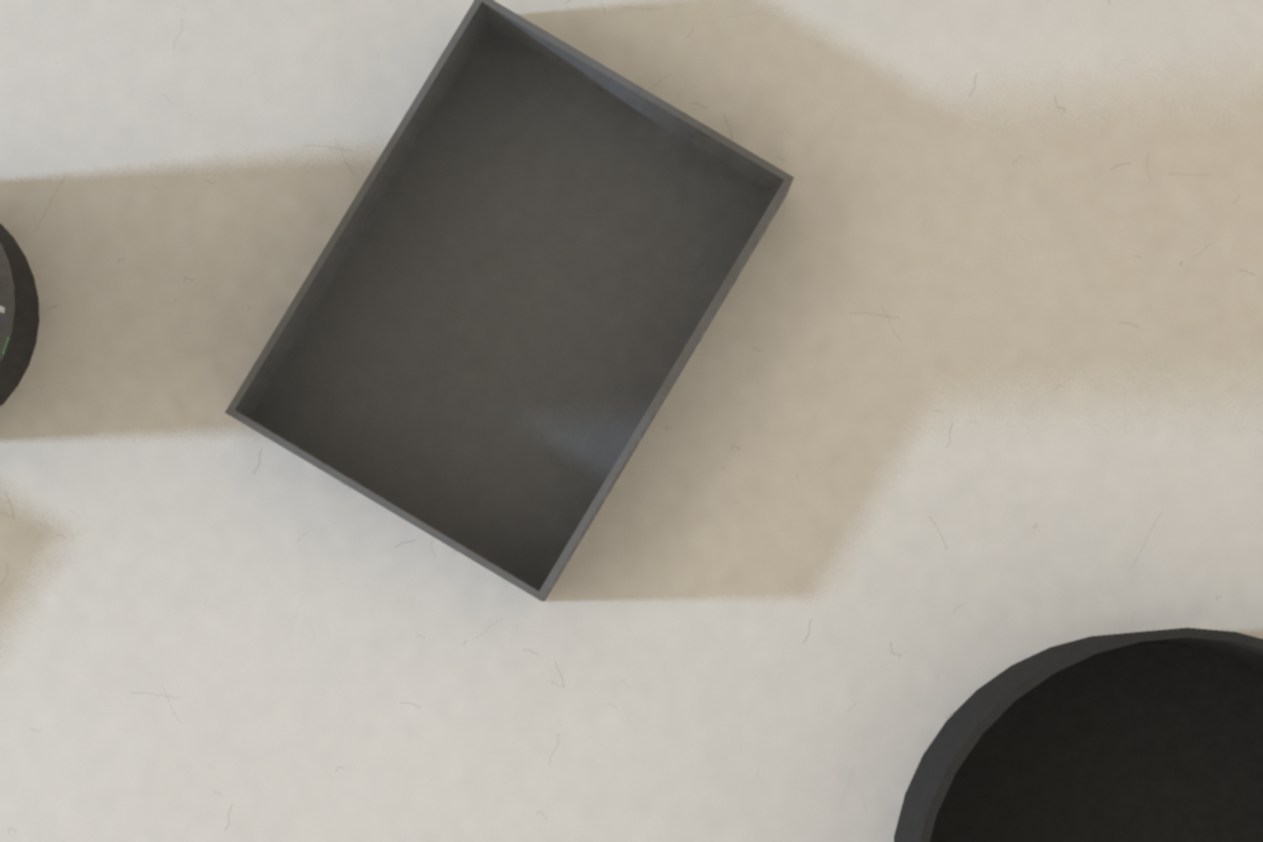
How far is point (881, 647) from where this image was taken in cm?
98.0

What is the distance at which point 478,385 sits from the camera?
3.223 feet

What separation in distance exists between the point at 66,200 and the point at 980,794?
0.37 meters

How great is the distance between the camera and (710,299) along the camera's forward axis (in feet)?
3.23

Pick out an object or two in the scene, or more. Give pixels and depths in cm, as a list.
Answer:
- tray (510, 297): 98.4 cm

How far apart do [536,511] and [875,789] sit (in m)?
0.15

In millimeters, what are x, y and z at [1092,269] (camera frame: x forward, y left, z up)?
(988, -157, 52)

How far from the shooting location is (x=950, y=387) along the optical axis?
38.81 inches

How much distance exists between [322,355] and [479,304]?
0.06 metres

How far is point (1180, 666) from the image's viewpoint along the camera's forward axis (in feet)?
3.20

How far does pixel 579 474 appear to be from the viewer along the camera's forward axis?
0.98m

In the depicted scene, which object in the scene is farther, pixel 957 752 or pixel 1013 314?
pixel 1013 314

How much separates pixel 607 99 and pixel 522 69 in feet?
0.10

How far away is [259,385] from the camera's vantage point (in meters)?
0.96

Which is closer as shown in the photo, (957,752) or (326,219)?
(957,752)

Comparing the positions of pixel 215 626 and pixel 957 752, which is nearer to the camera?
pixel 957 752

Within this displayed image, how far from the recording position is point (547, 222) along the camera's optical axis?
98.6cm

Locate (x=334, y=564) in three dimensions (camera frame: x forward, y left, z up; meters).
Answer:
(0.982, 0.100, -0.049)
